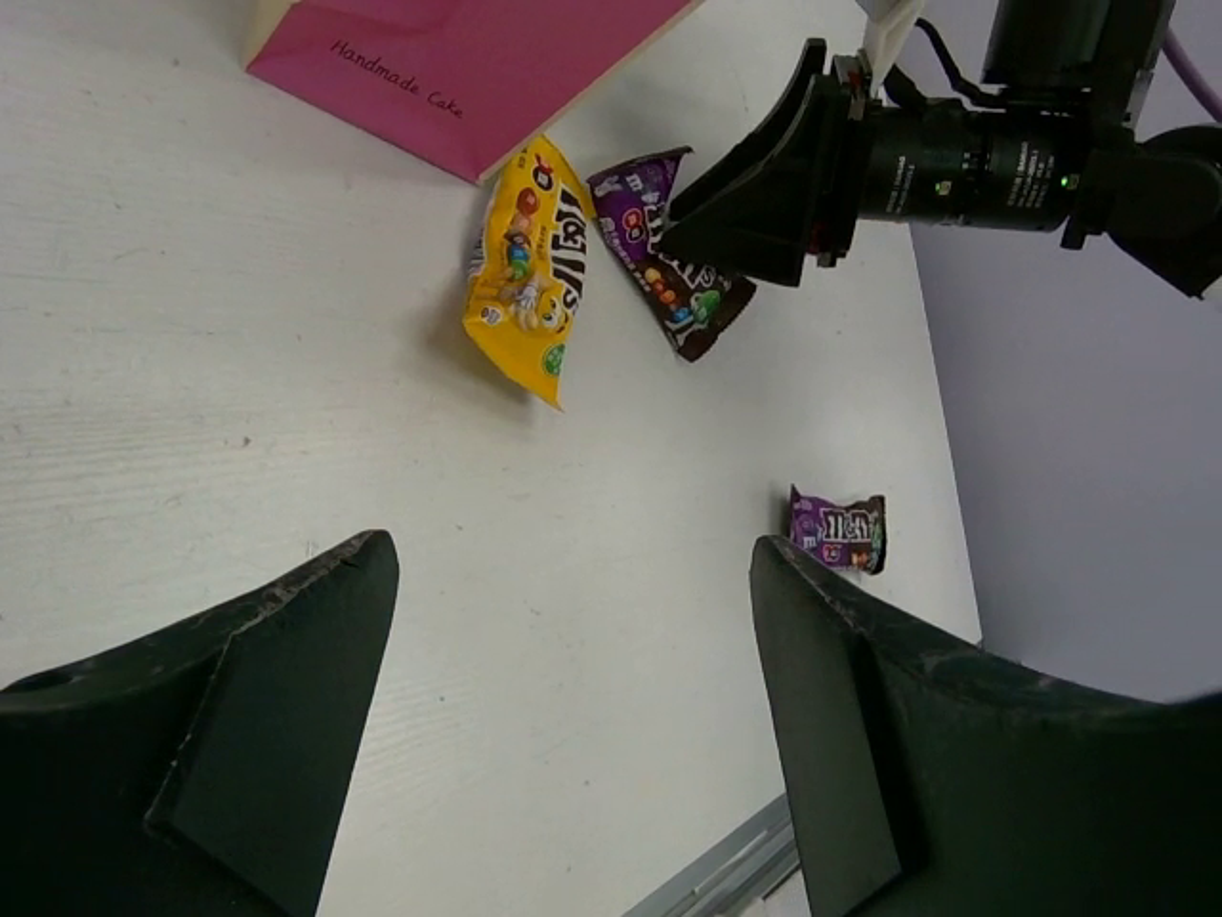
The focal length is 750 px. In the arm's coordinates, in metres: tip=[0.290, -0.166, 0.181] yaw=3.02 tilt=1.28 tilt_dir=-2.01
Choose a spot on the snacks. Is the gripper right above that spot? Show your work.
Snacks: at (526, 266)
Going straight down, the gripper lands at: (250, 597)
Offset right in the image ≈ 0.089 m
Offset up in the image ≈ 0.149 m
Image right, in the arm's axes = (cos(yaw), sin(yaw)) = (cos(3.02), sin(3.02)) = (-0.993, 0.121)
Image up, in the arm's axes = (-sin(yaw), cos(yaw)) = (-0.121, -0.993)
Move = offset right * image right + offset up * image up = 0.089 * (-0.993, 0.121) + 0.149 * (-0.121, -0.993) = (-0.106, -0.137) m
Goal = tip + move = (0.290, -0.166) + (-0.106, -0.137) = (0.184, -0.303) m
Distance to move = sqrt((-0.106)^2 + (-0.137)^2) = 0.173 m
Lined up (within 0.02 m)? 0.173 >= 0.02, so no
